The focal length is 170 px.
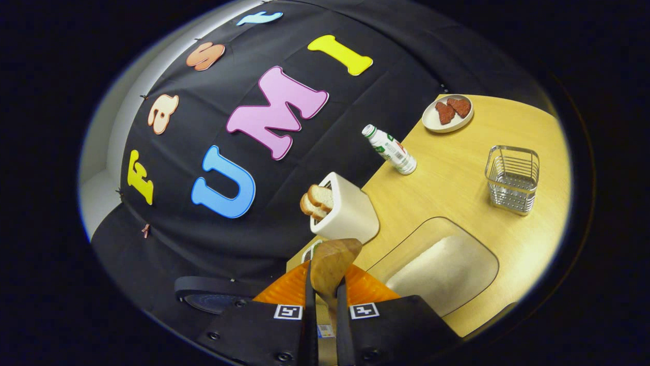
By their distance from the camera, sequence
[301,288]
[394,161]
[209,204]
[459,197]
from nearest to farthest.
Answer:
[301,288], [459,197], [394,161], [209,204]

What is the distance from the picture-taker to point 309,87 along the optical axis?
0.568 meters

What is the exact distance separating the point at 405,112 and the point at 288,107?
52.0 centimetres

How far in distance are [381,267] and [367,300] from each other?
32.4 centimetres

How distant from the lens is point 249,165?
0.630 meters

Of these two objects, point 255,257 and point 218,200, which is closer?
point 218,200

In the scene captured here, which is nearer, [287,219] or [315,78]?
[315,78]

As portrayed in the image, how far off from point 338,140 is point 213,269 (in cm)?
109.8

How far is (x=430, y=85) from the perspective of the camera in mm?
594

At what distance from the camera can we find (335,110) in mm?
615

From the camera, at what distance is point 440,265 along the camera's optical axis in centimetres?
20.5

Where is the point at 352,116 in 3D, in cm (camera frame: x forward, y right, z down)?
(63.0, 11.5, -31.4)

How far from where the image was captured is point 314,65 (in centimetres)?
53.4

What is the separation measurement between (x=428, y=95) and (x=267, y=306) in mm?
991

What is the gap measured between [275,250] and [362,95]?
3.058ft

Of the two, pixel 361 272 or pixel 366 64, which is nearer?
pixel 361 272

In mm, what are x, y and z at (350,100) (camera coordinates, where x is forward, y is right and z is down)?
(605, 107, -394)

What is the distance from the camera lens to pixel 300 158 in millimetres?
657

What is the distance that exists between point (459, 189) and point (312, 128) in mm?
559

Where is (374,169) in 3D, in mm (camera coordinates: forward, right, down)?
(718, 220, -71)

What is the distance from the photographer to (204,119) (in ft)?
1.733

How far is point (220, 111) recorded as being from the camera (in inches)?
21.00

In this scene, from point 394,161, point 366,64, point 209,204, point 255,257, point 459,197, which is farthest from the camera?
point 255,257
